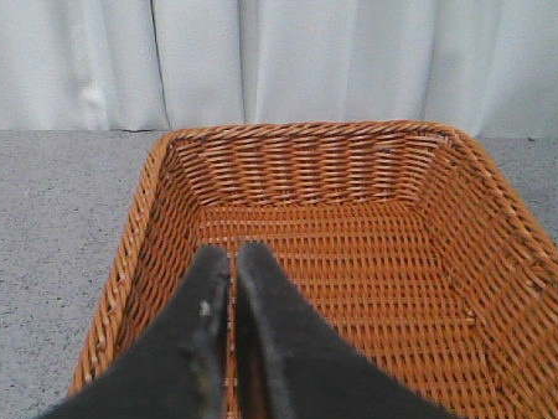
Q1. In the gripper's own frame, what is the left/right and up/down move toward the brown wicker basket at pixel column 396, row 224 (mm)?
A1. 130 millimetres right, 144 millimetres down

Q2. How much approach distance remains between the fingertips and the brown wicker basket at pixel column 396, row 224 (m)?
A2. 0.306 metres

